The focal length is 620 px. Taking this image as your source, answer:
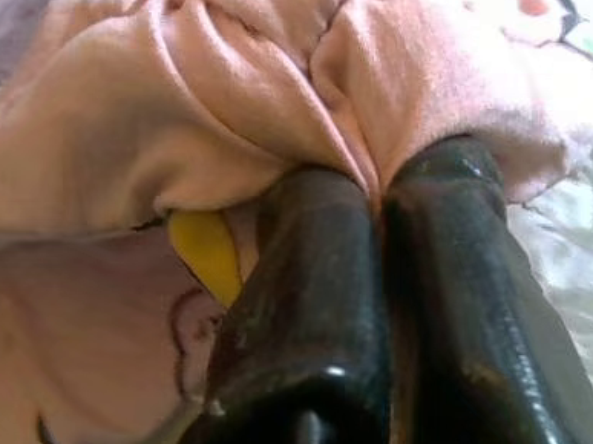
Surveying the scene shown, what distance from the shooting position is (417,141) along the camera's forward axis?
8.4 cm

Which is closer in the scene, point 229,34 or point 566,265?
point 229,34

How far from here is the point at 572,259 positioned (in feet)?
1.239

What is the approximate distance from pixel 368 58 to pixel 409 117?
1.1 cm

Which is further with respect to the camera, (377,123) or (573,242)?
(573,242)

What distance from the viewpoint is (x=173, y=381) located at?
1.083ft

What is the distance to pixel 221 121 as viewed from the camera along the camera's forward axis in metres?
0.095

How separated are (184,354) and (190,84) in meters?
0.256

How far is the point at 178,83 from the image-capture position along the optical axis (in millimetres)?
97

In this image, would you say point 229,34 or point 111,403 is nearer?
point 229,34

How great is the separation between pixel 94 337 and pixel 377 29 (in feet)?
0.933

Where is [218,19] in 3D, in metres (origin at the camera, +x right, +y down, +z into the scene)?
(-0.012, -0.032, 0.101)

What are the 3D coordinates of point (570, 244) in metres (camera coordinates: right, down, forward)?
(0.180, 0.015, 0.385)

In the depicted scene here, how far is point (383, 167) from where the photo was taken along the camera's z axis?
85mm

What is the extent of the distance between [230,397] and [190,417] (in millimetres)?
275

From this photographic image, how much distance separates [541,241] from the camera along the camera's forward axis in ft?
1.262

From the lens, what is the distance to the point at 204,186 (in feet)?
0.330
